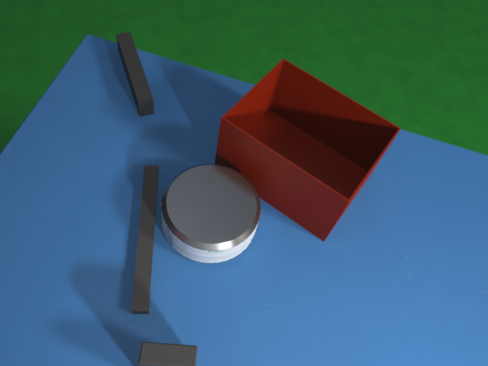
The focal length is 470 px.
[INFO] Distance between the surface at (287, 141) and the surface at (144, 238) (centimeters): 18
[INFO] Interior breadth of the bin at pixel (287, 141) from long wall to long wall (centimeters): 10
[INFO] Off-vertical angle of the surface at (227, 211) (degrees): 90
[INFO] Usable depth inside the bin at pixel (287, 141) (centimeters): 7
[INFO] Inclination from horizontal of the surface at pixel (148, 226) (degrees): 0
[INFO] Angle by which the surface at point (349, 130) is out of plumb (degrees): 0
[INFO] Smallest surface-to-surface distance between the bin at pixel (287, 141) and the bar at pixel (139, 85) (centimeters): 9
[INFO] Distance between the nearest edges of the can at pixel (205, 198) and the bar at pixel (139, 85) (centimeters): 9
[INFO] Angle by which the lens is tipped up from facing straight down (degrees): 33
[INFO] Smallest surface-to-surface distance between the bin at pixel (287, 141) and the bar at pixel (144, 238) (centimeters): 5
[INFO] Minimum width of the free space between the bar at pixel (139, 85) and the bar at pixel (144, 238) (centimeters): 7
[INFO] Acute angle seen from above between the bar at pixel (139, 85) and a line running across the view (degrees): 70
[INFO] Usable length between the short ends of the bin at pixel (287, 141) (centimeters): 12
